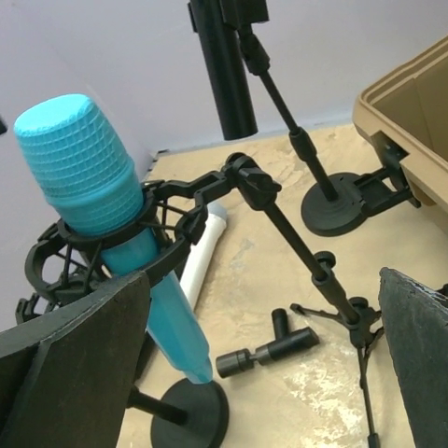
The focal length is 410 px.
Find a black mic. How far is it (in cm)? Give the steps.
Location: (217, 35)
Edge pixels: (207, 71), (243, 61)
Span in the image = sqrt((243 - 207)**2 + (71 - 61)**2) = 37 px
True span ~ 3.5 cm
Distance from the camera = focal length * true span / span in the image = 410 * 3.5 / 37 = 38.8 cm
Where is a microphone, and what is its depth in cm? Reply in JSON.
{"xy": [80, 162], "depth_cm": 17.8}
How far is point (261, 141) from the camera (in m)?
0.794
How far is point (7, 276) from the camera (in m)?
0.730
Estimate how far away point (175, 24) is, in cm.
67.8
